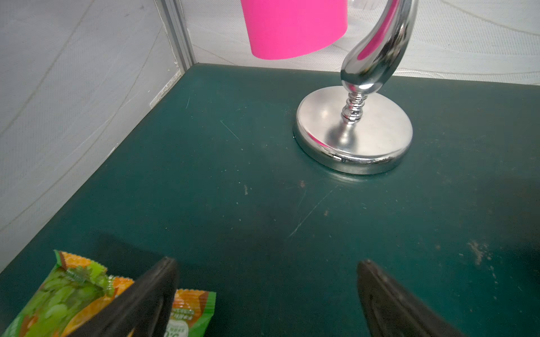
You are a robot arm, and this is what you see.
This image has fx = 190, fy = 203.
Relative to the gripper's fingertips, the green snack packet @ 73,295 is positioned 129 millimetres left, 40 millimetres down and 12 millimetres forward.
